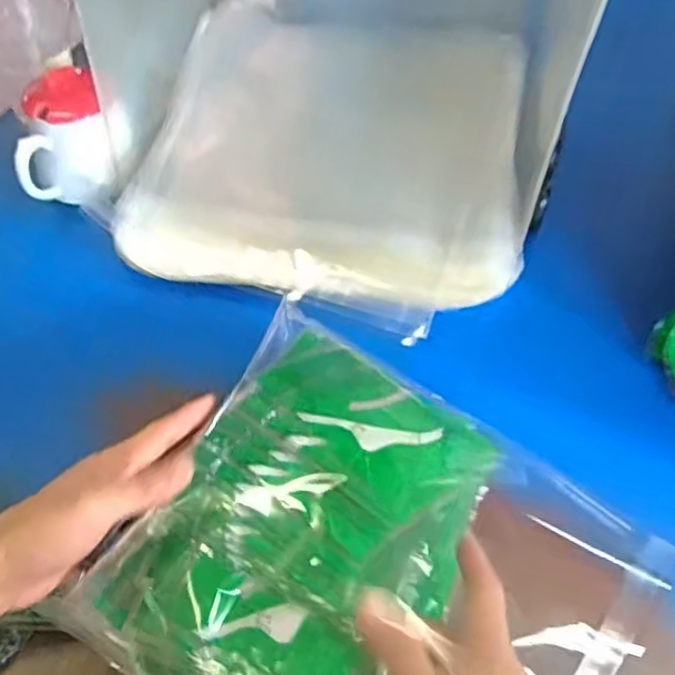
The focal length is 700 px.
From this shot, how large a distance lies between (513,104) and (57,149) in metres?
0.419

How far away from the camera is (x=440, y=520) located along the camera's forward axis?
425 mm

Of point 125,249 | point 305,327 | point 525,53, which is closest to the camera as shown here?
point 305,327

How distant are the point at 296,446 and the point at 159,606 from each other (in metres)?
0.123

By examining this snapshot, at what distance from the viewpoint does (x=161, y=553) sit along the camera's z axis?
389mm

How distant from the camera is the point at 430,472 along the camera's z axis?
0.411m

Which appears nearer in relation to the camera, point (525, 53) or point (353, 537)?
point (353, 537)

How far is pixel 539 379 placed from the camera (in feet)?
1.851

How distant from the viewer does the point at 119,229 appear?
0.602 metres

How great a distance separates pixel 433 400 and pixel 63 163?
0.394m

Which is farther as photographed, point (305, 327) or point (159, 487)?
point (305, 327)

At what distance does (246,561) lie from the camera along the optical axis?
0.382 meters

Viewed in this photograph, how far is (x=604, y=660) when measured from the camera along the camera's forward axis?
0.414 meters

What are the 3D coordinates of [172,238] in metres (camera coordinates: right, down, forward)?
(-0.141, -0.081, 0.597)

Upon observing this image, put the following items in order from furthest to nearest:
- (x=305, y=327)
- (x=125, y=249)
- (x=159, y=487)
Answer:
1. (x=125, y=249)
2. (x=305, y=327)
3. (x=159, y=487)

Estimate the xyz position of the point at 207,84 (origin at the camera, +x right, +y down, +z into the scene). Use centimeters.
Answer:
(-13.3, -24.7, 73.3)

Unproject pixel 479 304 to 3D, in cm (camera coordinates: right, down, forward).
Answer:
(10.8, -2.2, 58.0)

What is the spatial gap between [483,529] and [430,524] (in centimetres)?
19.2

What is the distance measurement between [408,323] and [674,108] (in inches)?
15.10

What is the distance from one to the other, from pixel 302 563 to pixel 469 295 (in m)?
0.289

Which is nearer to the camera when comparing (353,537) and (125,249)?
(353,537)

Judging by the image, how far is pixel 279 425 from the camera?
427 mm

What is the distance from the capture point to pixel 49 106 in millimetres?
618
